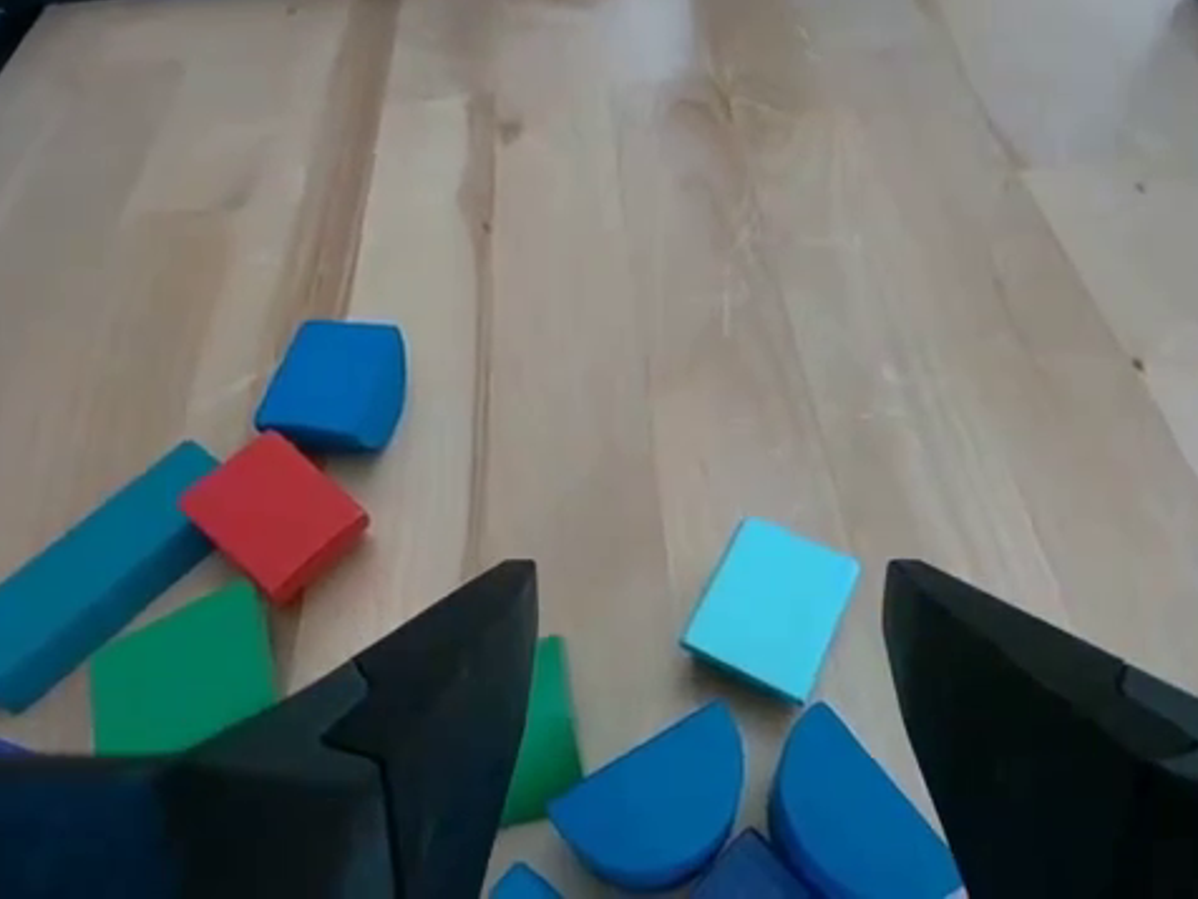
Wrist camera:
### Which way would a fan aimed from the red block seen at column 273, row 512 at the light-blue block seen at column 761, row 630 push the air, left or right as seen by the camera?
Right

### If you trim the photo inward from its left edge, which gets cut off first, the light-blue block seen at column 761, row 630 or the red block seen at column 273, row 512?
The red block

